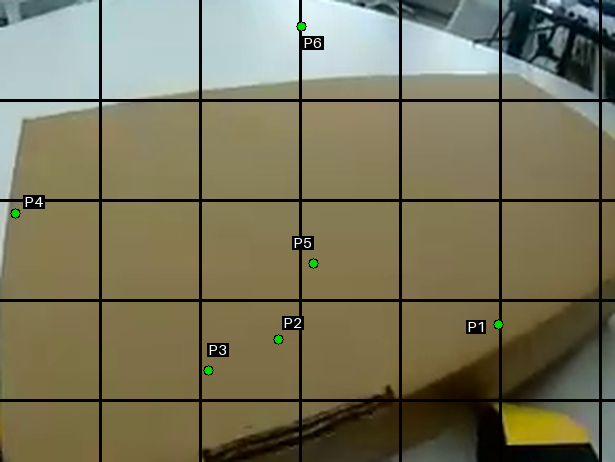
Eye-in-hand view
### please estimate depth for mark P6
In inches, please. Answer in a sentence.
Relative to the camera, mark P6 sits at a depth of 24.2 inches.

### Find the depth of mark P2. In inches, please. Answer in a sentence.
Mark P2 is at a depth of 3.7 inches.

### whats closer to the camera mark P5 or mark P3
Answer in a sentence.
Mark P5 and mark P3 differ in depth, and the closer of them is mark P3.

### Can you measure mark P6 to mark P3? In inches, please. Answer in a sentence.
The 3D distance between mark P6 and mark P3 comes to 24.5 inches.

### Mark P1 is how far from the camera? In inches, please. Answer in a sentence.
Relative to the camera, mark P1 sits at a depth of 4.2 inches.

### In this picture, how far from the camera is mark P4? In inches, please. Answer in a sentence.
In camera coordinates, mark P4 has a depth of 4.4 inches.

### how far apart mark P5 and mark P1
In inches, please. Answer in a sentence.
The vector from mark P5 to mark P1 has a length of 2.0 inches.

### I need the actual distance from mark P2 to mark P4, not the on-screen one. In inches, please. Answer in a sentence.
The distance of mark P2 from mark P4 is about 3.5 inches.

